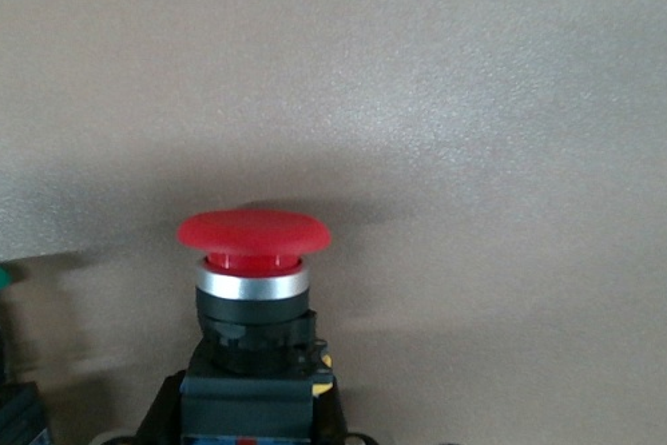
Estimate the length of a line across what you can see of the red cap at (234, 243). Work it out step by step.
Real size ≈ 3.9 cm
Edge pixels: (182, 243), (329, 243)
Size in pixels = 329 − 182 = 147 px
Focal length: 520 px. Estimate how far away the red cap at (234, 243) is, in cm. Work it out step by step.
Depth = focal length × real size ÷ size in pixels = 520 × 3.9 ÷ 147 = 13.8 cm
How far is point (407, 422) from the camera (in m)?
0.16
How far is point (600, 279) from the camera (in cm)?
15.0
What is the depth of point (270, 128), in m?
0.15
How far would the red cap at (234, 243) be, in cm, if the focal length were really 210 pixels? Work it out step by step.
Depth = focal length × real size ÷ size in pixels = 210 × 3.9 ÷ 147 = 5.6 cm
